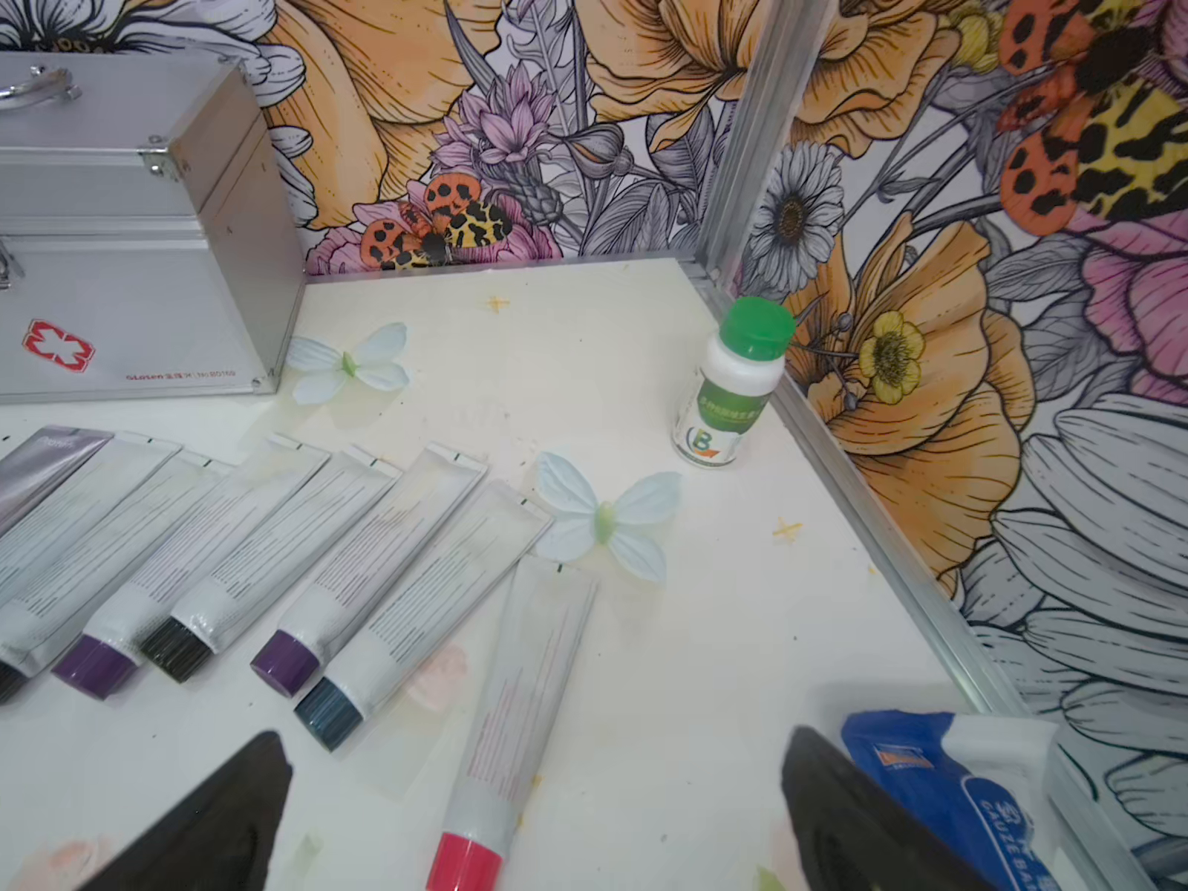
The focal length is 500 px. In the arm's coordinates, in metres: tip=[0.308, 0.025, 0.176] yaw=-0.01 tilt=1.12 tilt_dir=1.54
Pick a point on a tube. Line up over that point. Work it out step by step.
Tube: pixel (516, 679)
Where the gripper would land: (521, 820)
Error right in the image ≈ -0.004 m
Error up in the image ≈ 0.060 m
Image right, in the arm's axes = (cos(yaw), sin(yaw)) = (cos(-0.01), sin(-0.01)) = (1.000, -0.010)
Image up, in the arm's axes = (-sin(yaw), cos(yaw)) = (0.010, 1.000)
Move = error right * image right + error up * image up = -0.004 * (1.000, -0.010) + 0.060 * (0.010, 1.000) = (-0.003, 0.060) m
Target = tip + move = (0.308, 0.025) + (-0.003, 0.060) = (0.305, 0.085) m
Length of the move = sqrt((-0.003)^2 + 0.060^2) = 0.060 m
Lined up already (within 0.02 m)? 0.060 >= 0.02, so no
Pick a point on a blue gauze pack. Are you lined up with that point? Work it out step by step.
Blue gauze pack: pixel (952, 778)
Where the gripper would land: (521, 820)
Error right in the image ≈ 0.214 m
Error up in the image ≈ 0.018 m
Image right, in the arm's axes = (cos(yaw), sin(yaw)) = (cos(-0.01), sin(-0.01)) = (1.000, -0.010)
Image up, in the arm's axes = (-sin(yaw), cos(yaw)) = (0.010, 1.000)
Move = error right * image right + error up * image up = 0.214 * (1.000, -0.010) + 0.018 * (0.010, 1.000) = (0.214, 0.016) m
Target = tip + move = (0.308, 0.025) + (0.214, 0.016) = (0.522, 0.041) m
Length of the move = sqrt(0.214^2 + 0.016^2) = 0.215 m
Lined up (within 0.02 m)? 0.215 >= 0.02, so no
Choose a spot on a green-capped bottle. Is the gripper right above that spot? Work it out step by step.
Green-capped bottle: pixel (736, 385)
Where the gripper would land: (521, 820)
Error right in the image ≈ 0.141 m
Error up in the image ≈ 0.228 m
Image right, in the arm's axes = (cos(yaw), sin(yaw)) = (cos(-0.01), sin(-0.01)) = (1.000, -0.010)
Image up, in the arm's axes = (-sin(yaw), cos(yaw)) = (0.010, 1.000)
Move = error right * image right + error up * image up = 0.141 * (1.000, -0.010) + 0.228 * (0.010, 1.000) = (0.143, 0.227) m
Target = tip + move = (0.308, 0.025) + (0.143, 0.227) = (0.451, 0.252) m
Length of the move = sqrt(0.143^2 + 0.227^2) = 0.268 m
Lined up (within 0.02 m)? 0.268 >= 0.02, so no
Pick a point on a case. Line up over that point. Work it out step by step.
Case: pixel (50, 231)
Where the gripper would land: (521, 820)
Error right in the image ≈ -0.288 m
Error up in the image ≈ 0.258 m
Image right, in the arm's axes = (cos(yaw), sin(yaw)) = (cos(-0.01), sin(-0.01)) = (1.000, -0.010)
Image up, in the arm's axes = (-sin(yaw), cos(yaw)) = (0.010, 1.000)
Move = error right * image right + error up * image up = -0.288 * (1.000, -0.010) + 0.258 * (0.010, 1.000) = (-0.285, 0.261) m
Target = tip + move = (0.308, 0.025) + (-0.285, 0.261) = (0.023, 0.286) m
Length of the move = sqrt((-0.285)^2 + 0.261^2) = 0.386 m
Lined up already (within 0.02 m)? 0.386 >= 0.02, so no
